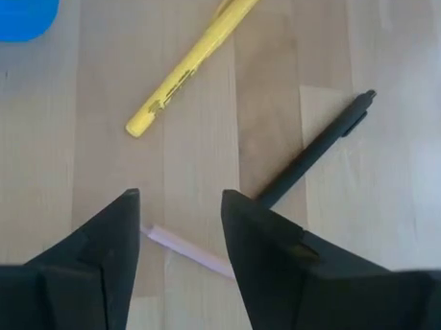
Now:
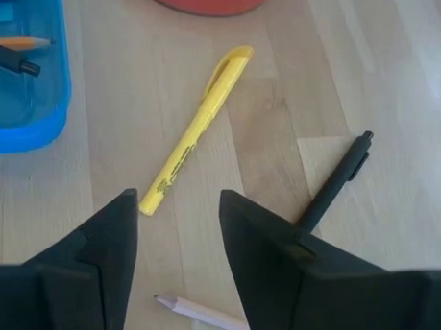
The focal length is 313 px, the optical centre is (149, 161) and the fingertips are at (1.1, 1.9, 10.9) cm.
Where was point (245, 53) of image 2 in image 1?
out of view
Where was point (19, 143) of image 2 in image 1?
out of view
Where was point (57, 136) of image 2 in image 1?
[43, 32]
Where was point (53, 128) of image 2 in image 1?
[39, 19]
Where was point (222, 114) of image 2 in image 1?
[229, 42]
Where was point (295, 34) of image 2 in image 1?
out of view
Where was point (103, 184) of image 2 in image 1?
[89, 96]
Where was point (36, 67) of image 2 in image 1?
out of view
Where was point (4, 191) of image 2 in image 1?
out of view
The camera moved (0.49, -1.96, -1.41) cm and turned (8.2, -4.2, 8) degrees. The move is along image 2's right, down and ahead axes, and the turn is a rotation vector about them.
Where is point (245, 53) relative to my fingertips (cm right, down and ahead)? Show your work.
Match in image 1: out of view, so can't triangulate
Depth by eye ≈ 21.6 cm
Right of the camera = (x − centre x) × depth / focal length = (245 − 149) × 21.6 / 313 = 6.6 cm
Down from the camera = (y − centre y) × depth / focal length = (53 − 161) × 21.6 / 313 = -7.5 cm
From the fingertips = (right, down, depth) − fingertips = (6.6, -7.5, 21.6) − (1.1, 1.9, 10.9) = (5.5, -9.4, 10.7) cm
Between the fingers? no
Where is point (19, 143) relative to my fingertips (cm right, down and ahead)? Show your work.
Match in image 1: out of view, so can't triangulate
Depth by eye ≈ 14.5 cm
Right of the camera = (x − centre x) × depth / focal length = (19 − 149) × 14.5 / 313 = -6.0 cm
Down from the camera = (y − centre y) × depth / focal length = (143 − 161) × 14.5 / 313 = -0.8 cm
From the fingertips = (right, down, depth) − fingertips = (-6.0, -0.8, 14.5) − (1.1, 1.9, 10.9) = (-7.1, -2.7, 3.6) cm
Between the fingers? no
